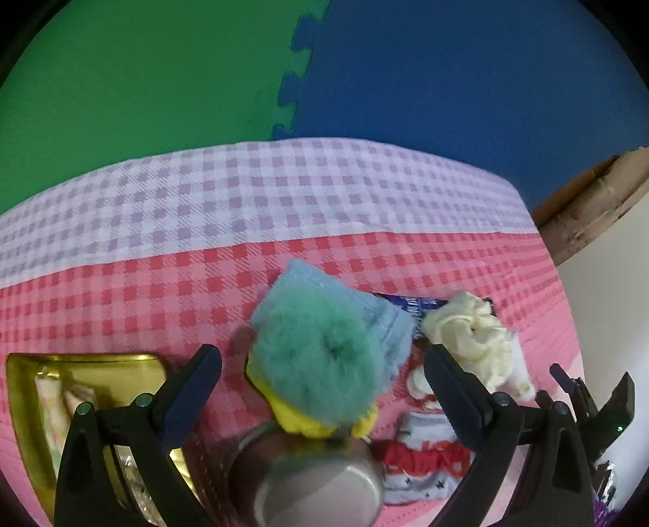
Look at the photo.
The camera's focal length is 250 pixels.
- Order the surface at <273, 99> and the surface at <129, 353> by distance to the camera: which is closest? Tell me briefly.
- Looks like the surface at <129, 353>.
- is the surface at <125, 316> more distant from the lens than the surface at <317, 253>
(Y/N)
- N
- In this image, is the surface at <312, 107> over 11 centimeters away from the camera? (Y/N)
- Y
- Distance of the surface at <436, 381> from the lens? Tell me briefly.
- Roughly 8.7 centimeters from the viewpoint.
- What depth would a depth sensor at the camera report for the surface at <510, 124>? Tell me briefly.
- Roughly 27.6 centimeters.
